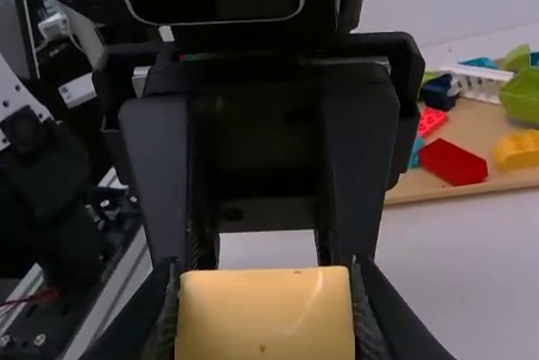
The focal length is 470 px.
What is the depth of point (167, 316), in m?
0.074
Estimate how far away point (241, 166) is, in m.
0.156
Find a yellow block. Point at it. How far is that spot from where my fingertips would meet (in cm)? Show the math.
Where the fingertips would meet: at (269, 283), depth: about 9.5 cm
Yellow block: at (530, 149), depth: about 44.7 cm
Ahead = object depth - fingertip depth = 44.7 - 9.5 = 35.2 cm
Right of the fingertips: about 25.4 cm
Down from the fingertips: about 0.1 cm
Straight-line distance = sqrt(ahead^2 + right^2 + down^2) = sqrt(35.2^2 + 25.4^2 + 0.1^2) = 43.4 cm
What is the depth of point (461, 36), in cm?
76.0
